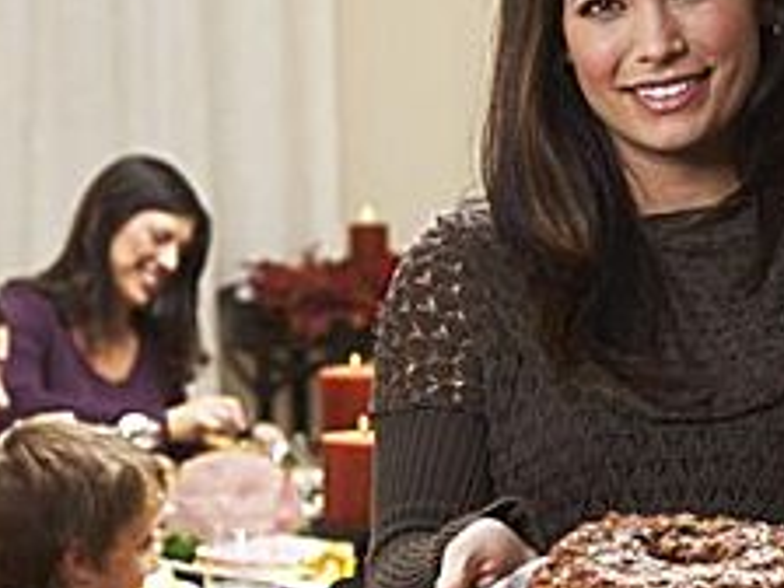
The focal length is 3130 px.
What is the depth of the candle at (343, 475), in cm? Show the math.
Endpoints: (346, 429), (346, 536)
Physical size ≈ 12.7 cm
Apparent size = 536 - 429 = 107 px
Distance = focal length * physical size / apparent size = 3130 * 12.7 / 107 = 371.5 cm
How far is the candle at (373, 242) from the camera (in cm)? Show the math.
Endpoints: (370, 205), (370, 272)
Physical size ≈ 13.9 cm
Apparent size = 272 - 205 = 67 px
Distance = focal length * physical size / apparent size = 3130 * 13.9 / 67 = 649.4 cm
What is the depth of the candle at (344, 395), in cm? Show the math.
Endpoints: (350, 358), (350, 430)
Physical size ≈ 8.8 cm
Apparent size = 430 - 358 = 72 px
Distance = focal length * physical size / apparent size = 3130 * 8.8 / 72 = 382.6 cm
